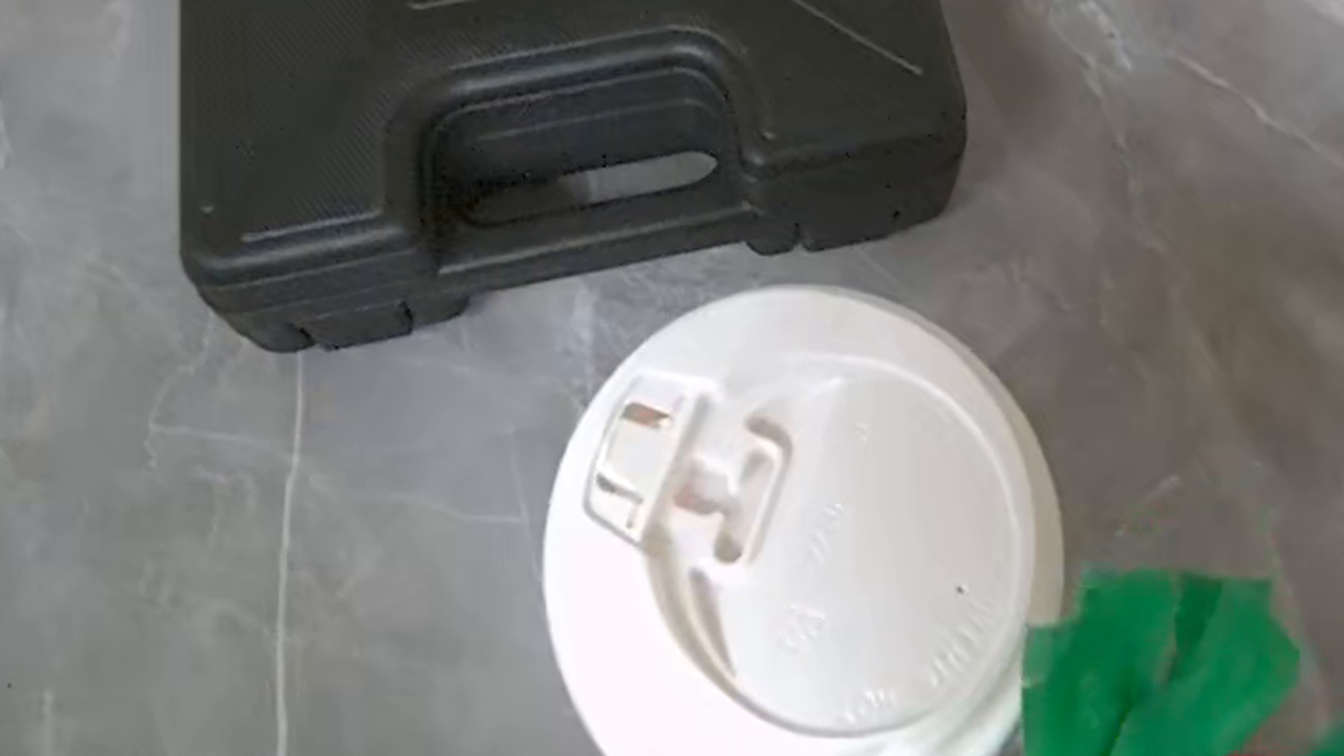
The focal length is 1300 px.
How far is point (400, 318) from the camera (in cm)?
40.0
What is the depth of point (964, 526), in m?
0.215
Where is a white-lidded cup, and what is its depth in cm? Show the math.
Position in the image: (802, 568)
Edges: (543, 572), (1064, 572)
Size in the image = 1064 − 543 = 521 px
Physical size ≈ 8.5 cm
Depth = focal length × physical size / size in the image = 1300 × 8.5 / 521 = 21.2 cm
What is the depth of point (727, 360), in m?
0.224
